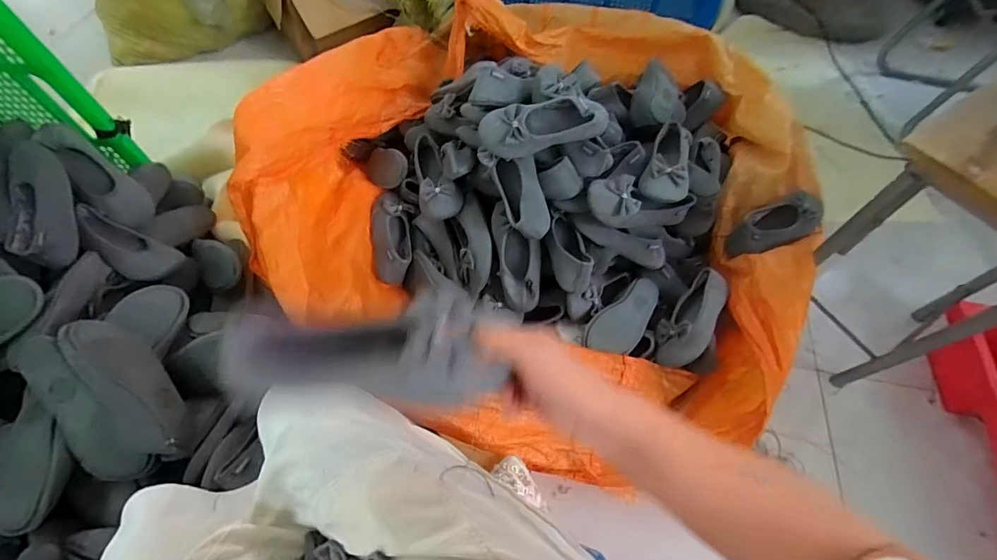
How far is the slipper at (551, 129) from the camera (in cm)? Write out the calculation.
Edge pixels: (479, 136), (609, 115)
True size across the view: about 24.3 cm
Apparent size = sqrt((609 - 479)^2 + (136 - 115)^2) = 132 px
Focal length: about 440 px
Depth = focal length * true size / apparent size = 440 * 24.3 / 132 = 81.0 cm
